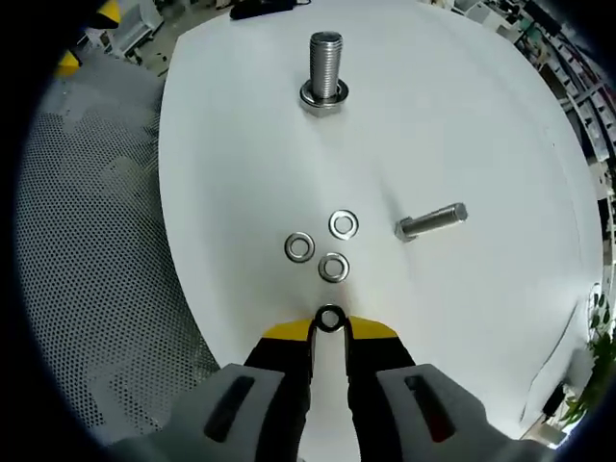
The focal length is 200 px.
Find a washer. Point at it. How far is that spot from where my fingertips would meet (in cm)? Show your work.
Where the fingertips would meet: pixel (339, 312), depth ≈ 12.8 cm
Washer: pixel (341, 214), depth ≈ 13.1 cm
Forward = object depth - fingertip depth = 13.1 - 12.8 = 0.3 cm
Right of the fingertips ≈ 0.1 cm
Down from the fingertips ≈ -6.5 cm
Straight-line distance = √(forward² + right² + down²) = √(0.3² + 0.1² + (-6.5)²) = 6.5 cm
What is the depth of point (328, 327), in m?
0.121
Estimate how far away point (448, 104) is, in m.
0.150
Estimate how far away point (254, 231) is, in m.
0.128
